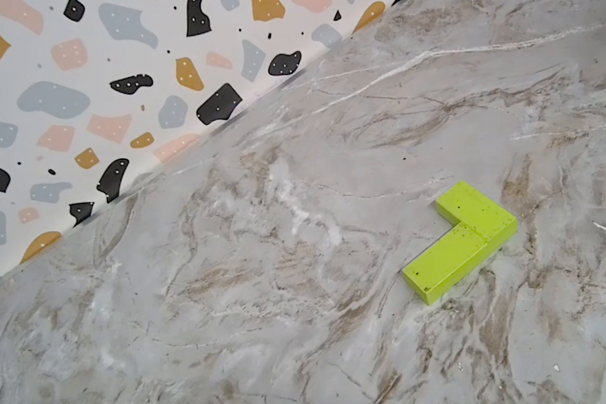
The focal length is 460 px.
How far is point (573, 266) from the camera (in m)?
0.328
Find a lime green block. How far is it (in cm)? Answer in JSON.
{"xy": [481, 223], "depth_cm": 34.9}
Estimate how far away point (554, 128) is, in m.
0.410
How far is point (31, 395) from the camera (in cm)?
38.2
